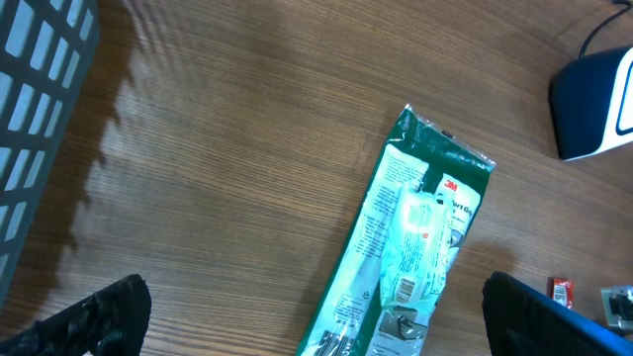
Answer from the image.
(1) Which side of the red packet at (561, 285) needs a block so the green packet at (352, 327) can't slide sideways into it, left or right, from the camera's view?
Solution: left
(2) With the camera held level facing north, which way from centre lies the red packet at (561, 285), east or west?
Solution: east
